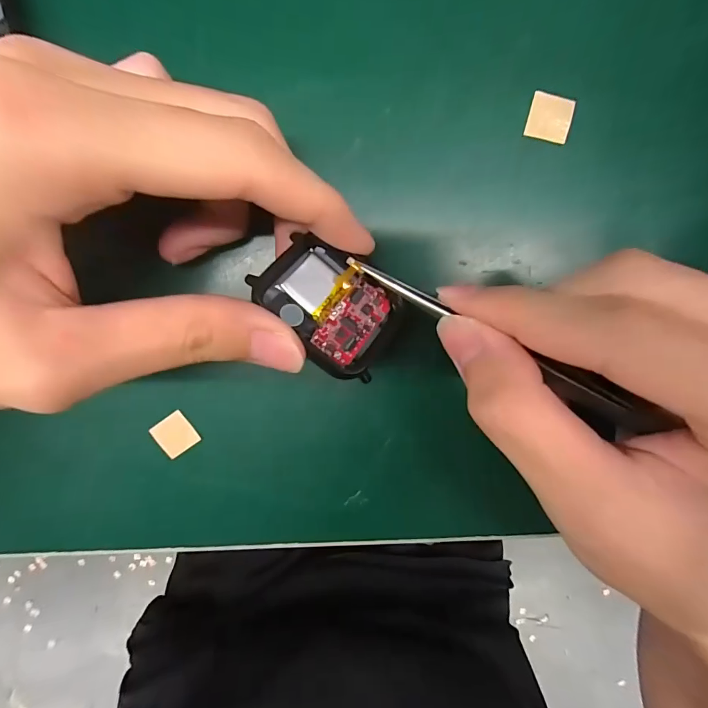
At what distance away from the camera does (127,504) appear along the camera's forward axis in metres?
0.163

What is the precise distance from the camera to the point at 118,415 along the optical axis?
0.159 metres

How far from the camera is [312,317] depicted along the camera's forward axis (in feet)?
0.411

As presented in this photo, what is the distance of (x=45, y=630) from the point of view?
100.2 cm

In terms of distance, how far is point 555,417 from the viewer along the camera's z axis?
10.5cm

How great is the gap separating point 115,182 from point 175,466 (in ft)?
0.377

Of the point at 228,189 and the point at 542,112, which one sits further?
the point at 542,112

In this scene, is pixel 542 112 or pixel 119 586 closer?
pixel 542 112

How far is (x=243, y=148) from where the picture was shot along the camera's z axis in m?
0.096

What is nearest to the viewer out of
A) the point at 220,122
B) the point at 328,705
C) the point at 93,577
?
the point at 220,122

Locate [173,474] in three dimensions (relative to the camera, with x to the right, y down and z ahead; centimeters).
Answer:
(-7.4, 4.9, 16.2)

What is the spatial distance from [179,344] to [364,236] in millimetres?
66

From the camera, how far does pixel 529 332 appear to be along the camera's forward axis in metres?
0.107

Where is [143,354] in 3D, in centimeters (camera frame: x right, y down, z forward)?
(-5.4, 0.0, 10.2)

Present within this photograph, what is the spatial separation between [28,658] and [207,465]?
1.360 meters

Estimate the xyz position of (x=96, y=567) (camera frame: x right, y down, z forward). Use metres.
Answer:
(-0.630, 0.523, 0.970)

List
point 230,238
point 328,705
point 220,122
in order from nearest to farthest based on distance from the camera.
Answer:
point 220,122 → point 230,238 → point 328,705

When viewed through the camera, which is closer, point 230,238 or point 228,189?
point 228,189

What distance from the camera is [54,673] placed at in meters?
1.017

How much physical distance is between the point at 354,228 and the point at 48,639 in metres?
1.397

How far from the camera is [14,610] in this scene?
98.4 cm

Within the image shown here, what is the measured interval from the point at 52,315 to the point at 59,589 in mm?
1233

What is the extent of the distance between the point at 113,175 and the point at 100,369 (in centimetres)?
4.6
